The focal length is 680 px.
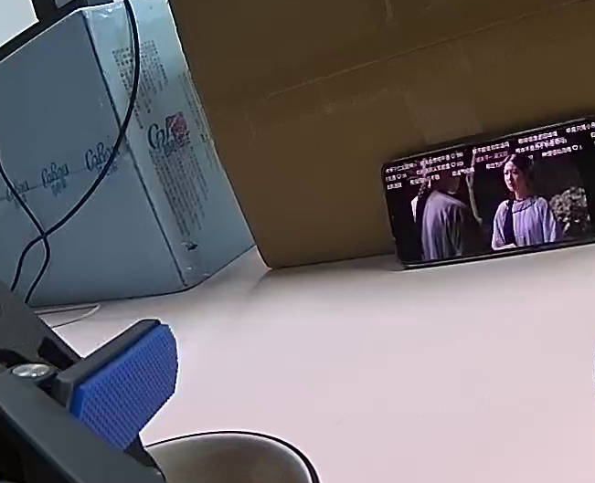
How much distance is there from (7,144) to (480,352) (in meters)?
0.57

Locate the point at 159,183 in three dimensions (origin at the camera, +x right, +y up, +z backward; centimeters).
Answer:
(-12.6, 5.1, -61.4)

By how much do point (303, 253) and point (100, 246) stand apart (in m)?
0.23

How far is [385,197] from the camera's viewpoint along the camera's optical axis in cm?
47.0

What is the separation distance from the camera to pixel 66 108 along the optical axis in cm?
61.6

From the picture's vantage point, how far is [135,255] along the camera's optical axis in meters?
0.65

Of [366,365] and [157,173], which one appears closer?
[366,365]

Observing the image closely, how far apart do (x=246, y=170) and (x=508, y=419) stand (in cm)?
34.9

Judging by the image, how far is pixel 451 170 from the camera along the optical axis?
43.7cm

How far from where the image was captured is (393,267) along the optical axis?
48.0 centimetres

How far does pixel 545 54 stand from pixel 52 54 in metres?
0.44

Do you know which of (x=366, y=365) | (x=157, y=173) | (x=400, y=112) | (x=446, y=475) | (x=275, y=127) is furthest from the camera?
(x=157, y=173)

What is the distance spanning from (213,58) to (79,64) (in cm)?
14.3

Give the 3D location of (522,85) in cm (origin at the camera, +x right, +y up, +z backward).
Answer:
(13.8, 9.6, -40.0)

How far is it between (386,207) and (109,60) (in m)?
0.28

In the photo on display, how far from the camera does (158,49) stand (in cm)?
61.7

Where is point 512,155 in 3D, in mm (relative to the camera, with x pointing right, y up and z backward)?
(133, 53, -409)

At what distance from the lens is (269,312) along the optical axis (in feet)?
1.60

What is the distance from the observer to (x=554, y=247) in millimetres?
398

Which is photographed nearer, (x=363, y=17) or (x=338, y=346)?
(x=338, y=346)

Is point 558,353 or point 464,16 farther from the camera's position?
point 464,16

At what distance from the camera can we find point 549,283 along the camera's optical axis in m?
0.36

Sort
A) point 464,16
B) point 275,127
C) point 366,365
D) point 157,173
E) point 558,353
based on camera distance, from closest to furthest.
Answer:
point 558,353
point 366,365
point 464,16
point 275,127
point 157,173
